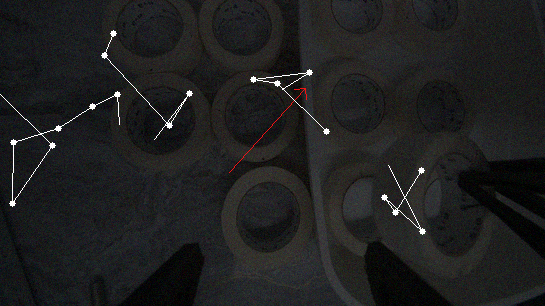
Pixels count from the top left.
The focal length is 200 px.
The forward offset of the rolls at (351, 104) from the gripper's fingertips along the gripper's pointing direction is 25 centimetres.
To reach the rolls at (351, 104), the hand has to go right.
